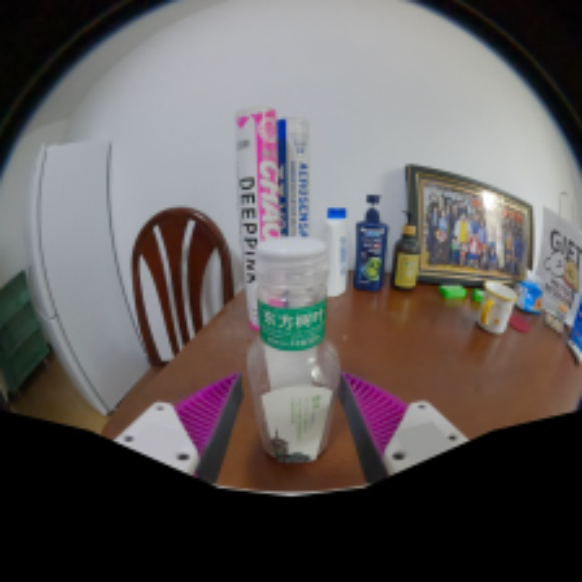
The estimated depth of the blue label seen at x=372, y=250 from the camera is 50.2 centimetres.
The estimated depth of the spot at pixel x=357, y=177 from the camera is 59.8 centimetres.
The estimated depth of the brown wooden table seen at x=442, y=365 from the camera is 28.5 centimetres.
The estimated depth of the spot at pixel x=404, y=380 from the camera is 27.3 centimetres.
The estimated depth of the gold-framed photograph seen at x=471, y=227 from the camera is 51.2 centimetres.
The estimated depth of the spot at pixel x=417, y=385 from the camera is 25.9 centimetres.
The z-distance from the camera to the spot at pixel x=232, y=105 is 55.2 centimetres.
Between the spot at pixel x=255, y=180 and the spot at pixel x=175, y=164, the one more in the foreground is the spot at pixel x=255, y=180.
